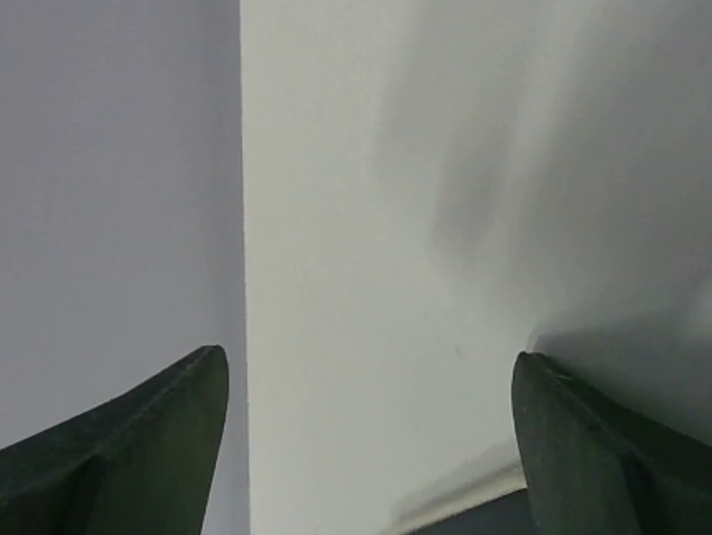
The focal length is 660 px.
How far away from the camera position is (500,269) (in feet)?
0.46

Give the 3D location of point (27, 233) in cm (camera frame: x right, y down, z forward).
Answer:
(-12.6, -1.3, 25.5)

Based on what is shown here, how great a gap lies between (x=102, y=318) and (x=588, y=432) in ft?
0.86

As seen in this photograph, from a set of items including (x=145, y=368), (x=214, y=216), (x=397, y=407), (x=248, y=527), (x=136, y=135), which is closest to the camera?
(x=397, y=407)

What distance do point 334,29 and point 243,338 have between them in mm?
226

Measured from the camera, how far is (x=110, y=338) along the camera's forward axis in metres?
0.32

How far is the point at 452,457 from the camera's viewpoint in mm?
187

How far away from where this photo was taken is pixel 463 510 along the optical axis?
0.605ft

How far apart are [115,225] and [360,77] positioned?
0.15 meters

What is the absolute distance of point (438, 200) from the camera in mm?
152

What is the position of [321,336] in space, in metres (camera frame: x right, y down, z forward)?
(-0.013, 0.026, 0.249)

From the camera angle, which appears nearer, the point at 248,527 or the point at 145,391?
the point at 145,391

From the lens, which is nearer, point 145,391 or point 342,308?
point 145,391

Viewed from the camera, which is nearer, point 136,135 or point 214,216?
point 136,135

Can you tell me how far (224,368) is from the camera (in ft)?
0.49

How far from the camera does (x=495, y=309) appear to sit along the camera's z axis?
0.14 m

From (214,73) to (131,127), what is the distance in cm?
3.7

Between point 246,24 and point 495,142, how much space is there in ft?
0.39

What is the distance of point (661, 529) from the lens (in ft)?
0.23

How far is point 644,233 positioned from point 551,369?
0.111 ft

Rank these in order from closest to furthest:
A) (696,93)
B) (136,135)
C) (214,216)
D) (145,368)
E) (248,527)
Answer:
(696,93) < (136,135) < (214,216) < (145,368) < (248,527)

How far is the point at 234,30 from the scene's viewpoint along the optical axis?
0.23 m

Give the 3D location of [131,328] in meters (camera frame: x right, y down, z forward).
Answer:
(-0.110, 0.030, 0.326)
